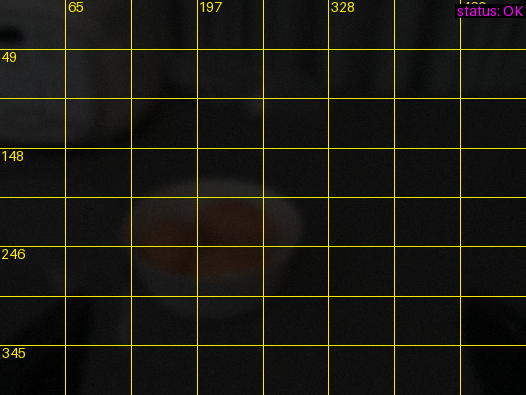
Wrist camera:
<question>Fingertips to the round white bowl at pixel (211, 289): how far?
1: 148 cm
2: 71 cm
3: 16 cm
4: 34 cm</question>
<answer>3</answer>
